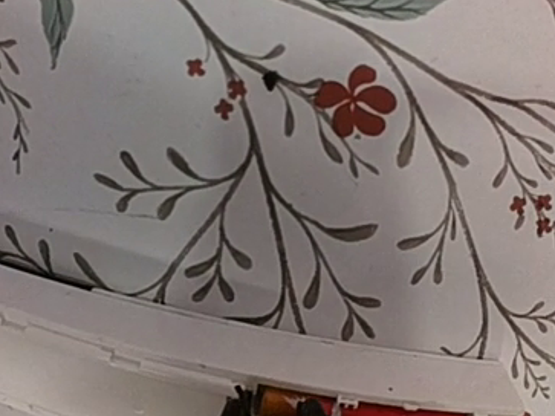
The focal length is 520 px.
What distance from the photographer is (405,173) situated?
0.107 meters

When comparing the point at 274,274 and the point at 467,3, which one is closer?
the point at 467,3

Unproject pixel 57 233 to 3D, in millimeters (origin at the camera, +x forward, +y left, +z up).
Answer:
(119, 53, -7)

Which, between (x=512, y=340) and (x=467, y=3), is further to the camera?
(x=512, y=340)

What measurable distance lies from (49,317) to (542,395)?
12.0 centimetres

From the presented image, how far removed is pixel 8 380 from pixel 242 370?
0.055 m

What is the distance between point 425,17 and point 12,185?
10.2 cm

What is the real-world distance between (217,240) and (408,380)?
5.1cm

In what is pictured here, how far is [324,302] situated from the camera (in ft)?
0.383

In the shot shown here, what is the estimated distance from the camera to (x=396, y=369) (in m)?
0.108

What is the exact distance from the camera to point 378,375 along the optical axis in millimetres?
104

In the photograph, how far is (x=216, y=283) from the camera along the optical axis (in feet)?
0.387

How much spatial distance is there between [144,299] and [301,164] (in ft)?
0.163

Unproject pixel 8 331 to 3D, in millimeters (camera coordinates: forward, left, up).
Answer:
(101, 58, -28)

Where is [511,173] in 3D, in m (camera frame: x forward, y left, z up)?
(0.105, -0.050, 0.007)

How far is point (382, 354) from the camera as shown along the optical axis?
11.4 centimetres

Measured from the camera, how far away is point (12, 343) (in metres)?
0.102

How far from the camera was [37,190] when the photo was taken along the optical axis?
11.6 cm

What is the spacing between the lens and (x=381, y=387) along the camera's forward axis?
10.0 cm

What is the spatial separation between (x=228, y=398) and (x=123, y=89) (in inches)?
2.65
